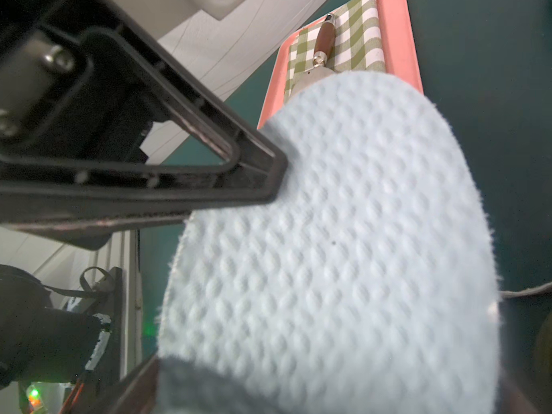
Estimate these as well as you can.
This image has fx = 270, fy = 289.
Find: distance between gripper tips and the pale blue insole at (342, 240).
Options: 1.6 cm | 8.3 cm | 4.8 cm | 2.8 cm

4.8 cm

